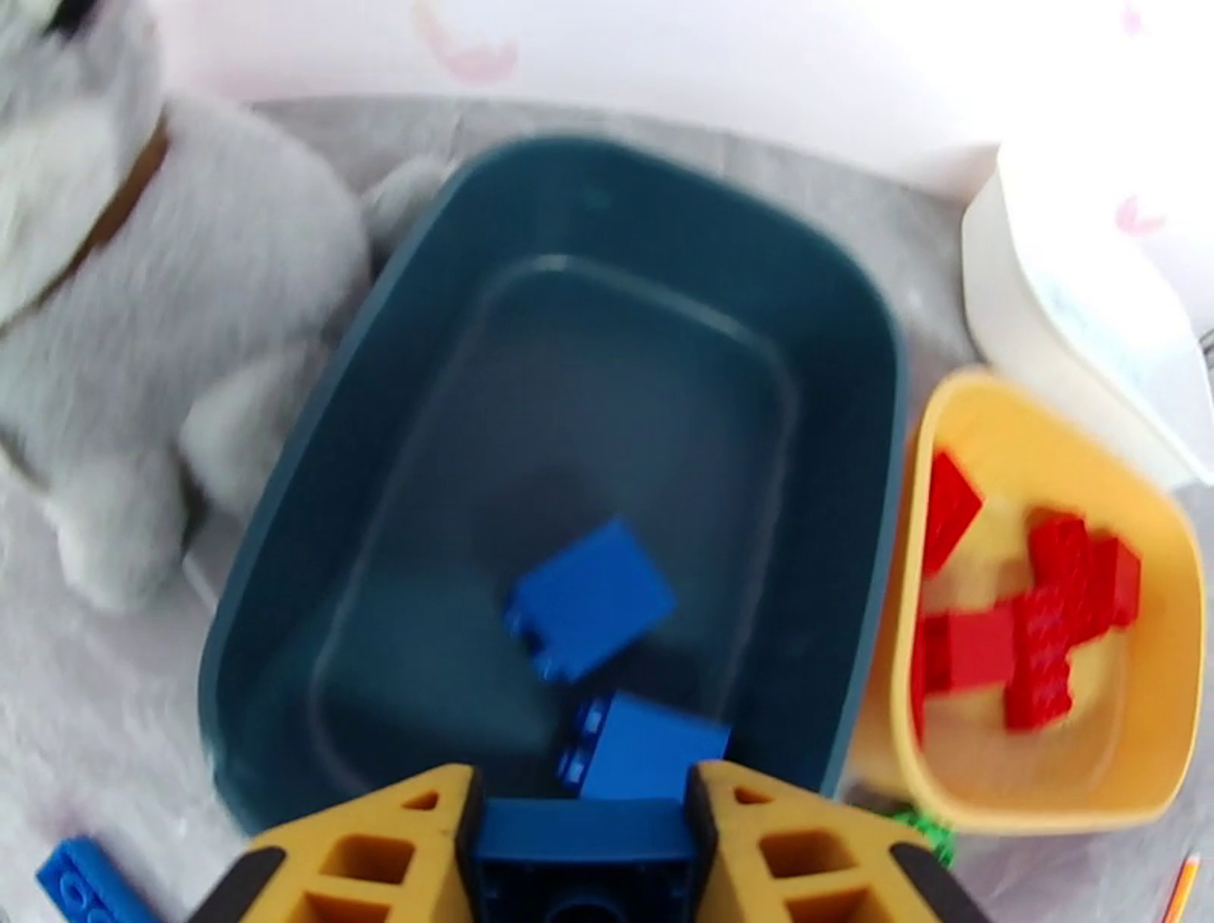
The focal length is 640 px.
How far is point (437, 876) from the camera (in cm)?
5.9
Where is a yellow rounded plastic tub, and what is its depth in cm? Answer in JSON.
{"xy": [1031, 773], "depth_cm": 22.0}
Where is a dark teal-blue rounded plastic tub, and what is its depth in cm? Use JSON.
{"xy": [600, 334], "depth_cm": 24.5}
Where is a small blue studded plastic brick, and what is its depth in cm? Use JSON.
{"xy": [600, 594], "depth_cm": 18.2}
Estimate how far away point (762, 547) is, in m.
0.228
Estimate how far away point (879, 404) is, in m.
0.194
